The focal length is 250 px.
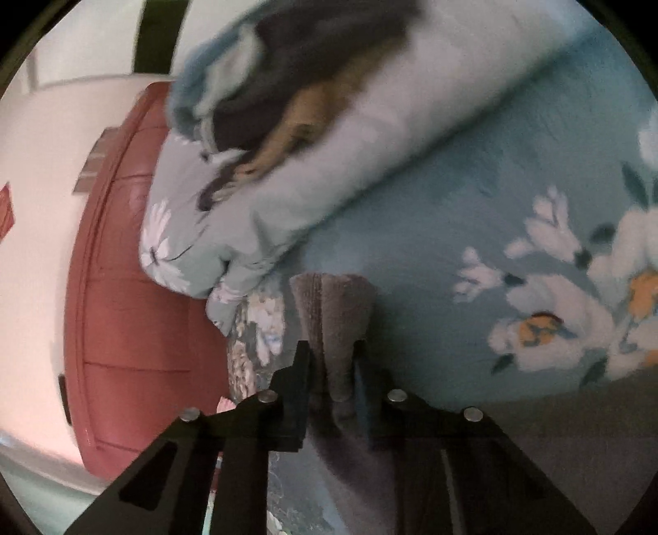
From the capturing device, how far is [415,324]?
15.8 centimetres

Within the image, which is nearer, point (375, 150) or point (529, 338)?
point (529, 338)

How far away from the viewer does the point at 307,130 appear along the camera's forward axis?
175 millimetres

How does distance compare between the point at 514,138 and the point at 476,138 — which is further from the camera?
the point at 476,138

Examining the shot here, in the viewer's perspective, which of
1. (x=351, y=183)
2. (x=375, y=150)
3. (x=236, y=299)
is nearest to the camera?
(x=375, y=150)

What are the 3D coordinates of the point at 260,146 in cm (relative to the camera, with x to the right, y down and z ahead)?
(-6.6, -13.5, 22.1)

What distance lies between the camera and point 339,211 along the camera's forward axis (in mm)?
243

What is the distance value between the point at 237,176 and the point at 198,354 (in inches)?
22.75

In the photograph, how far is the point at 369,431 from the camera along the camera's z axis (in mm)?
65

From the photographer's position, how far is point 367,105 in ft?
0.46

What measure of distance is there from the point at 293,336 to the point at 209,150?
0.27m

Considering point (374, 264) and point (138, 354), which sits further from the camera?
point (138, 354)

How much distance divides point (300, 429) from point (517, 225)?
134mm

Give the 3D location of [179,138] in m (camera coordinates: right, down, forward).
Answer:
(-0.390, -0.379, 0.507)

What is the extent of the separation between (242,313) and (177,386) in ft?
1.13

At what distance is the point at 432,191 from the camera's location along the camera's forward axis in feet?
0.49

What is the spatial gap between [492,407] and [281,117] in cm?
25.9

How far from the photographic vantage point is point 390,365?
0.17 m

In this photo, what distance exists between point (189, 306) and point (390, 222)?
2.245ft

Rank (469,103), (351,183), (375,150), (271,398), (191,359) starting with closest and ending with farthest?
(271,398), (469,103), (375,150), (351,183), (191,359)

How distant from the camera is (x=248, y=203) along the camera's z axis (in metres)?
0.28

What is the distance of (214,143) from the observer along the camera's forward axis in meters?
0.24

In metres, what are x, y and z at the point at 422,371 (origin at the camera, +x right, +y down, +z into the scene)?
(0.062, 0.058, 0.148)
